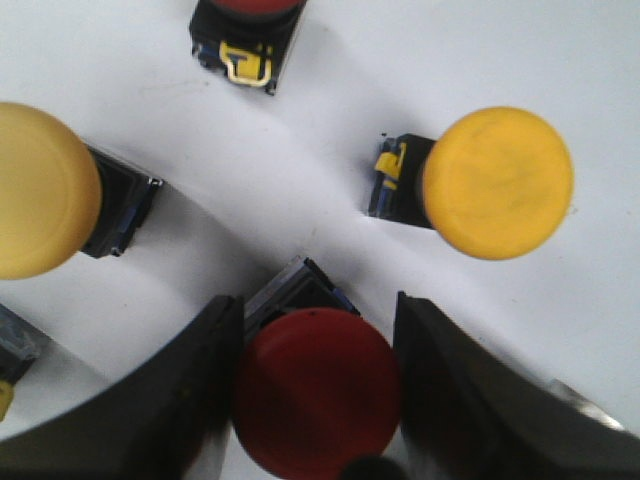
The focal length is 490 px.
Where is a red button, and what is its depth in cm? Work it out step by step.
Position in the image: (315, 393)
Edges: (235, 393), (399, 393)
Apparent span = 399 - 235 = 164 px
Real span: about 3.8 cm
Distance from the camera = focal length * real span / apparent span = 490 * 3.8 / 164 = 11.4 cm
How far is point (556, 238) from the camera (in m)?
0.204
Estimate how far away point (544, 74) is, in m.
0.200
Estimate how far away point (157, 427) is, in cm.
6.7
